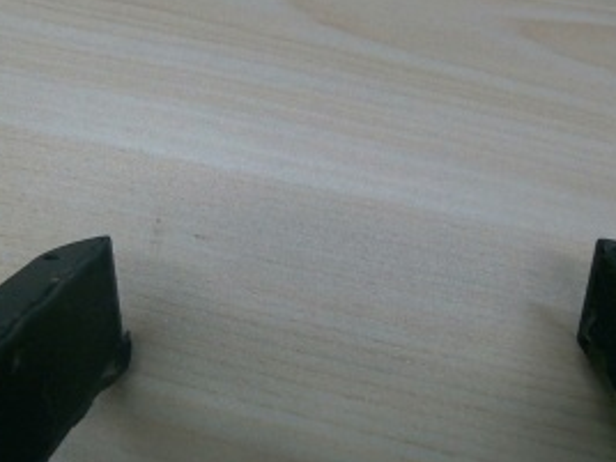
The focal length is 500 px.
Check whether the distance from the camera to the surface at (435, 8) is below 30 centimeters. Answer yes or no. yes
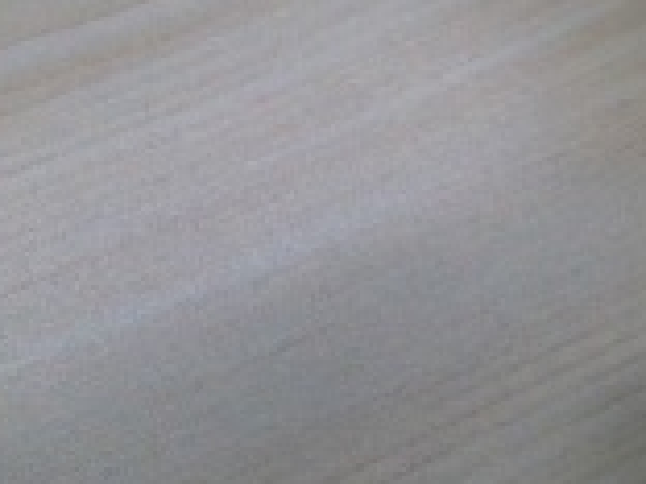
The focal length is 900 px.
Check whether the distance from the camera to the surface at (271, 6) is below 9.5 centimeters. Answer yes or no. no
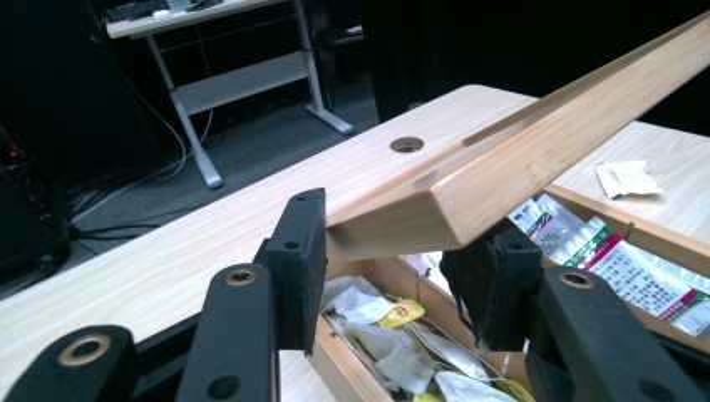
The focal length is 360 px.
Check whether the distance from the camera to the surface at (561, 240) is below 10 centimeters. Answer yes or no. no
